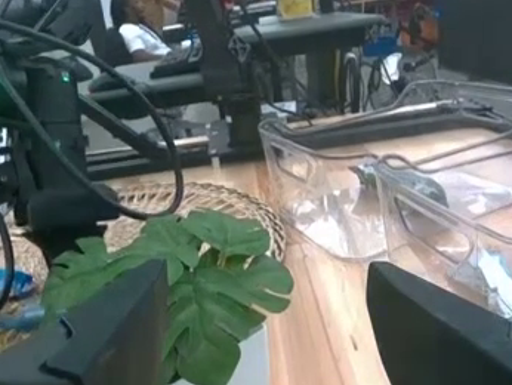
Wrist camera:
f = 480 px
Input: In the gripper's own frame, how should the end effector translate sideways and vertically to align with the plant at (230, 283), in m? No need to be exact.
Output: Go 0.01 metres to the left and 0.07 metres down.
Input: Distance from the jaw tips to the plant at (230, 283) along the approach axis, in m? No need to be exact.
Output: Still 0.11 metres.
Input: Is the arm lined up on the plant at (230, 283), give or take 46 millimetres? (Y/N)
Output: N
